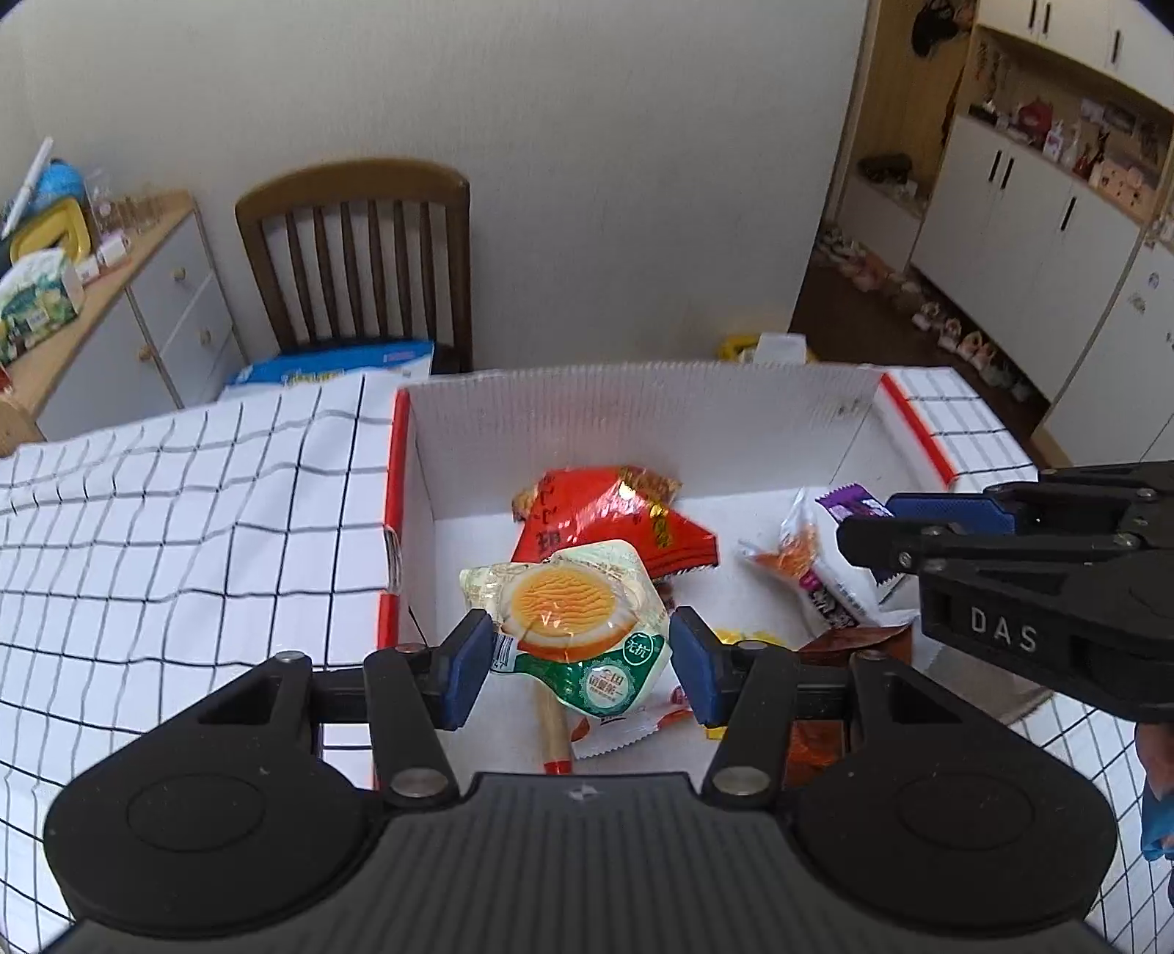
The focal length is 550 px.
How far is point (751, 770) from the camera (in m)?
0.061
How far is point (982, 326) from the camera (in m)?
1.682
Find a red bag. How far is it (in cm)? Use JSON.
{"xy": [593, 505], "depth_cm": 25.7}
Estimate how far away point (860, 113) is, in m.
1.968
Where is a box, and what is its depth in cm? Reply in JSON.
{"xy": [739, 432], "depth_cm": 30.7}
